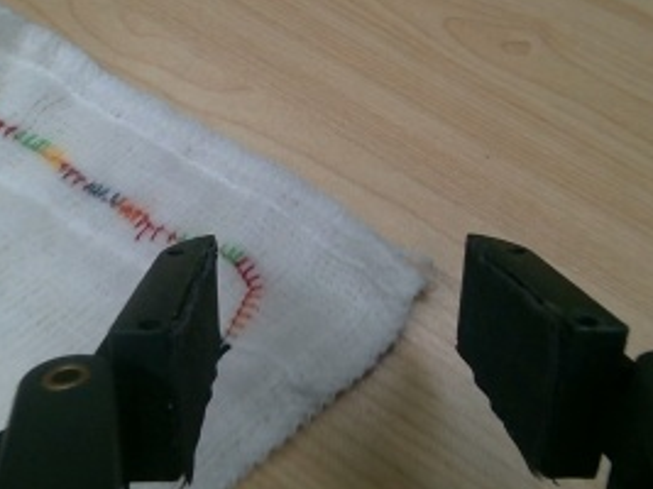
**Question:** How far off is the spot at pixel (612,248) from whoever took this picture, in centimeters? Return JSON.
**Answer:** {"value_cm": 14.0}

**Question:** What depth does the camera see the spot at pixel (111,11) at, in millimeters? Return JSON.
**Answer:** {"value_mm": 164}

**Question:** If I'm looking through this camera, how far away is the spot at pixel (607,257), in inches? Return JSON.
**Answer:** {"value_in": 5.5}

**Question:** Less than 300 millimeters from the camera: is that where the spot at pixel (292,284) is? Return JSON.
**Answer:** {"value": true}

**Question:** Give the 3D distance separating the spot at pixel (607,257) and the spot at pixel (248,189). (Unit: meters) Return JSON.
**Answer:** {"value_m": 0.093}

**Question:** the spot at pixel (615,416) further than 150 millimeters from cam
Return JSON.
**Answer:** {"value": false}

